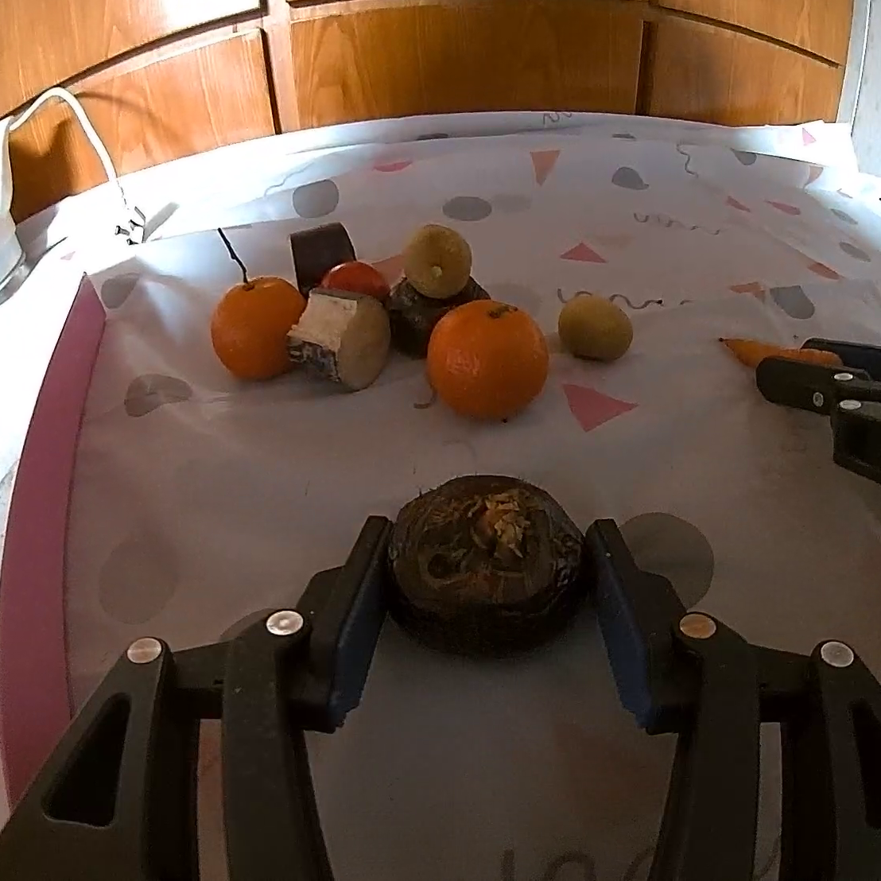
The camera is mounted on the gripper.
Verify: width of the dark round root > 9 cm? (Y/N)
N
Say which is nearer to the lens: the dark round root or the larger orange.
the dark round root
